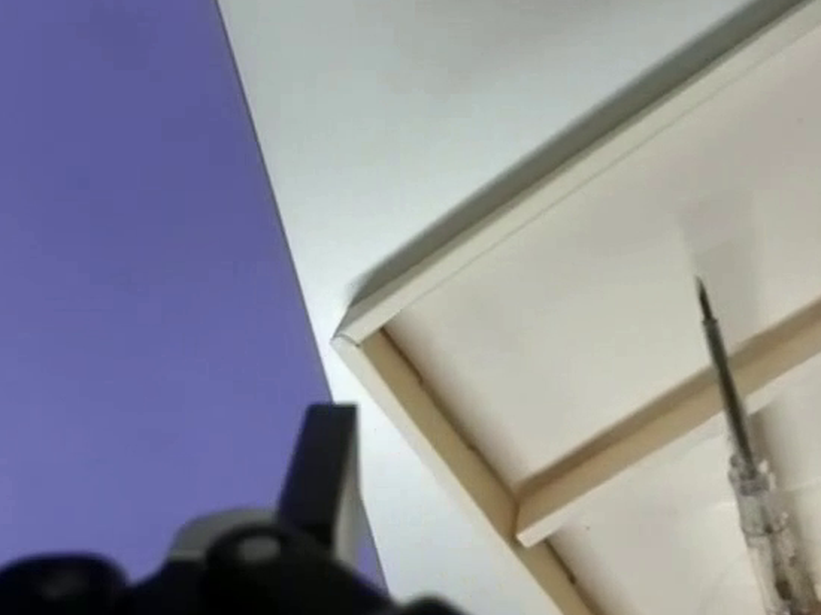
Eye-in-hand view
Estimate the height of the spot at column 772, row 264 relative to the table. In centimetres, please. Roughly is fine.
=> 0 cm
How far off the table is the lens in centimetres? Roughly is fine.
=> 33 cm
